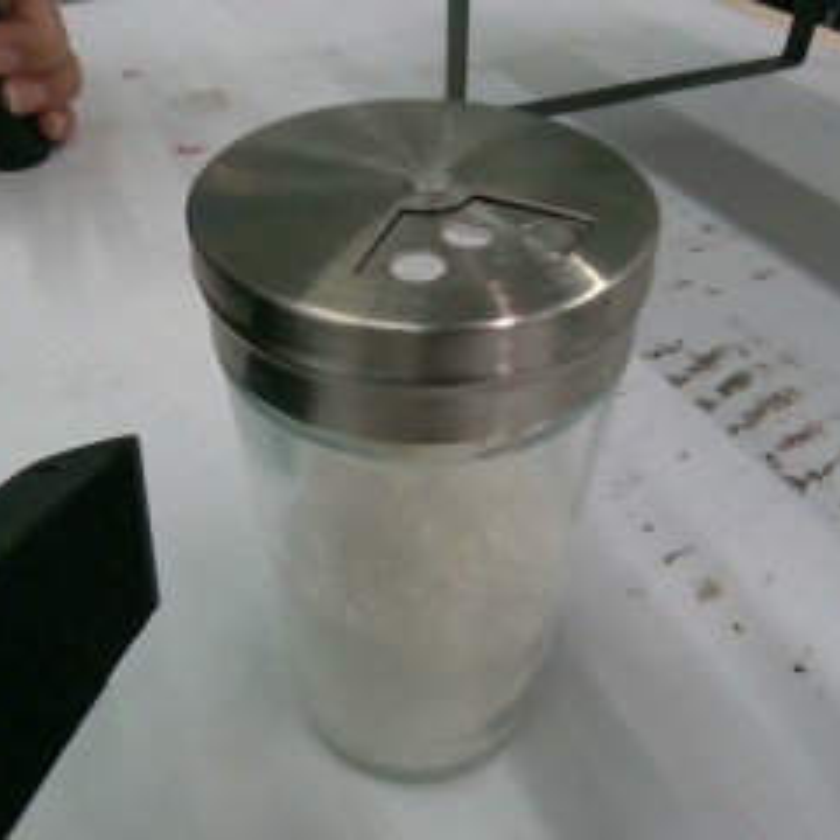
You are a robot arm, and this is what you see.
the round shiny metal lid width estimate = 4 cm.
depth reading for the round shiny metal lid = 7 cm.
